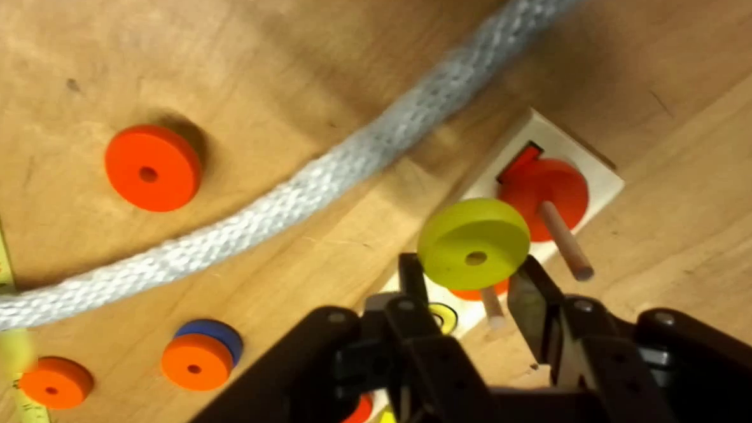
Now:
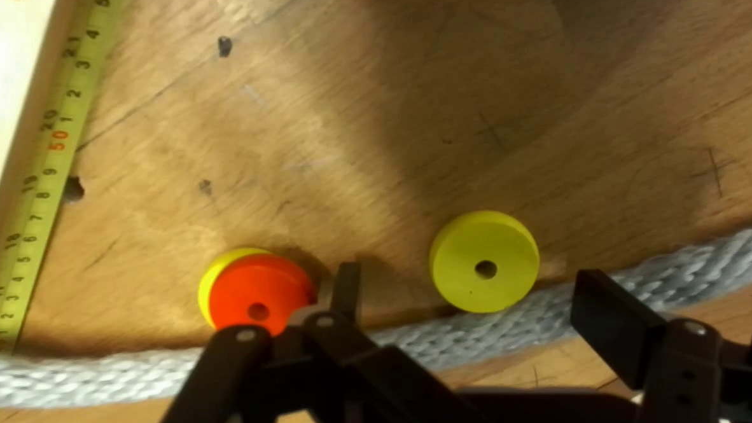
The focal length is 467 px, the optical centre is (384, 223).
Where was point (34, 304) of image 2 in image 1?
[5, 229]
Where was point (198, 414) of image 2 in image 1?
on the gripper
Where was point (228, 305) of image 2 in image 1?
[121, 175]
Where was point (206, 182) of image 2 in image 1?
[71, 81]
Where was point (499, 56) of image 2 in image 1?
out of view
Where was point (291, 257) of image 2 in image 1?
[168, 126]
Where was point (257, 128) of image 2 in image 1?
[83, 17]
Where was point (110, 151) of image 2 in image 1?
out of view
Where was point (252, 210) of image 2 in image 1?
[118, 94]
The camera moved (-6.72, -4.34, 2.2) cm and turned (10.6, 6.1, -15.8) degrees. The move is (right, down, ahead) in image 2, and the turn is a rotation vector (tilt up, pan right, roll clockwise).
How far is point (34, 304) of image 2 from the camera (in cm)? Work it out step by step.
In image 1: (5, 229)
Lens distortion: small
Without the rotation = (5, 229) rotated by (-10.6, -6.1, 15.8) degrees = (-82, 198)
Parallax in x = -82 - 34 = -116 px
Pixels from centre = -82 - 384 = -466 px
Depth = (focal length * move right - pixels from centre * move ahead) / parallax = (467 * (-6.72) - (-466) * 2.2) / (-116) = (-3138.24 - (-1025.2)) / (-116) = -2113.04 / (-116) = 18.2 cm
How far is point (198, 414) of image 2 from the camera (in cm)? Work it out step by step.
In image 1: it moves with the camera, so can't triangulate
Estimated depth ≈ 8.6 cm
